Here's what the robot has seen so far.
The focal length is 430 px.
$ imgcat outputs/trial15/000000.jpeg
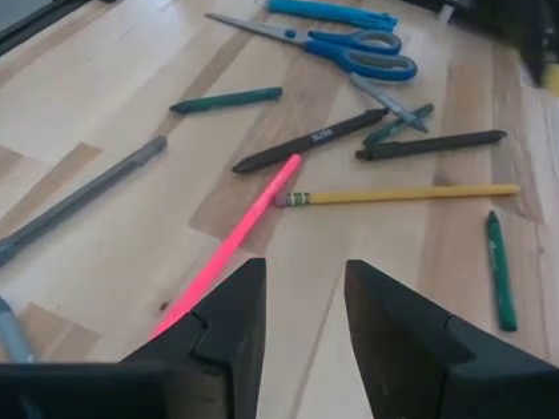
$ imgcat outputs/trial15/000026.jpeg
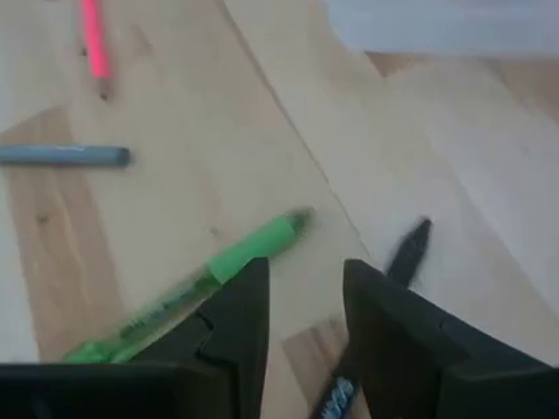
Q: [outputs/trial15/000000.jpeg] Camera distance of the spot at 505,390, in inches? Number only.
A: 1.9
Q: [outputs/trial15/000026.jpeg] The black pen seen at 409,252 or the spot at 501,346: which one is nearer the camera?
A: spot at 501,346
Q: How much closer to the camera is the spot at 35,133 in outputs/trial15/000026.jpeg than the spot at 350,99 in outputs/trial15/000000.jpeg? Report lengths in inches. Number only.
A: 5.7
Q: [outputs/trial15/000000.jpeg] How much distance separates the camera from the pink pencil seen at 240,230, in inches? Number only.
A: 9.6
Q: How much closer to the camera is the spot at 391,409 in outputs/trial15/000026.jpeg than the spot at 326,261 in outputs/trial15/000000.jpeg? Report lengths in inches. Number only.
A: 6.7
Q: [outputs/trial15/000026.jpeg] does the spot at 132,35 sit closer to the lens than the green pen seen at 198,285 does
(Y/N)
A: N
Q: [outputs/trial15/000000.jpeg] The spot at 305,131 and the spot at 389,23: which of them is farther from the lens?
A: spot at 389,23
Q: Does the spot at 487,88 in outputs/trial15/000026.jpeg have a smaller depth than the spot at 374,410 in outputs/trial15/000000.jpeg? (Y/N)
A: N
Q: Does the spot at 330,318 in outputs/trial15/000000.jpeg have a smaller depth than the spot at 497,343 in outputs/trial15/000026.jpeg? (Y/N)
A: N
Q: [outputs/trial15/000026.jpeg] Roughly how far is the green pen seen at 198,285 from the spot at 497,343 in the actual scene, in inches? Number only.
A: 4.6
